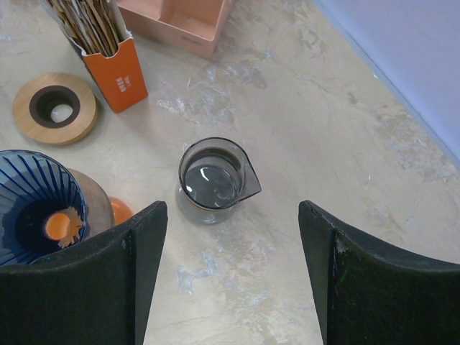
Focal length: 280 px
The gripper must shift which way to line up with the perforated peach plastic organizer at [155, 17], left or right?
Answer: Left
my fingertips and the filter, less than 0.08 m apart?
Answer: No
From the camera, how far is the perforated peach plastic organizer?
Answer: 0.414 m
